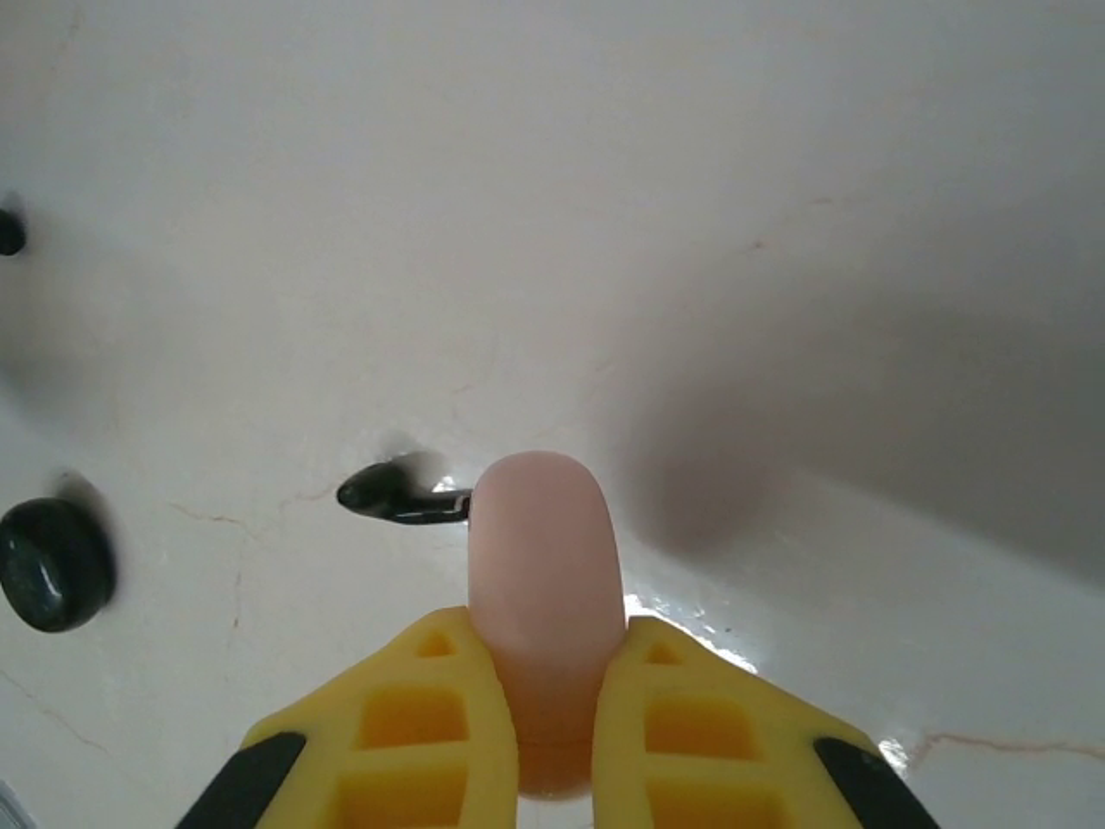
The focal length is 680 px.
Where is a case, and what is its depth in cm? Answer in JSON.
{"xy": [543, 553], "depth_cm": 8.5}
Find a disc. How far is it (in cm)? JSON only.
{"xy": [52, 563], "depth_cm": 22.9}
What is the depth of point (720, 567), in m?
0.132
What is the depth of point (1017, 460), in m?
0.105
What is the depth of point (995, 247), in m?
0.102
